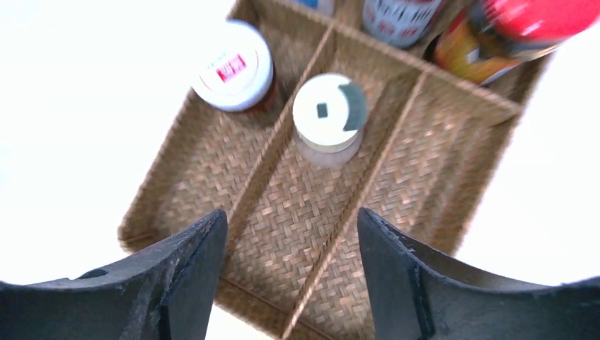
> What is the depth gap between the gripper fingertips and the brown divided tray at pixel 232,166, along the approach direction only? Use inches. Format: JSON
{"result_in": 5.0}
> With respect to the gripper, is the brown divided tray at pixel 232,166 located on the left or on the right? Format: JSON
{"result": "left"}
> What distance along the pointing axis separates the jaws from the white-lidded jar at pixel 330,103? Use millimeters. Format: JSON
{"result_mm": 82}
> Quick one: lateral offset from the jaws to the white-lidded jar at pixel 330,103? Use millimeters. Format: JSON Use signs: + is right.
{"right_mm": 24}
